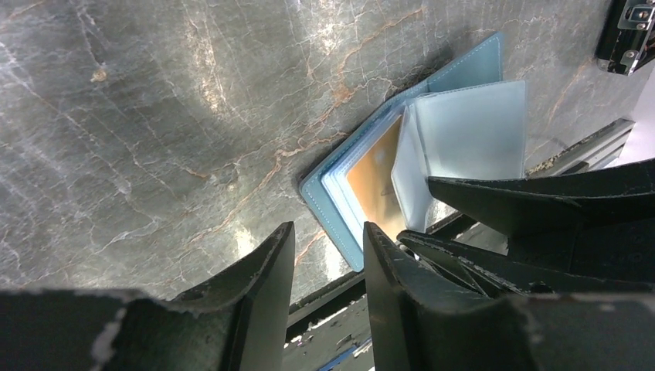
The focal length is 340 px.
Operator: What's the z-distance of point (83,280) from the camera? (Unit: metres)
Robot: 0.136 m
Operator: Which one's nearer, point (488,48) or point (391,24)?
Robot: point (391,24)
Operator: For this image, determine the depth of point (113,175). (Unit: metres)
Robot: 0.126 m
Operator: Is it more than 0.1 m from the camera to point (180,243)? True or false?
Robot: true
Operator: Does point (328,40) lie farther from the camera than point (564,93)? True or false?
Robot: false
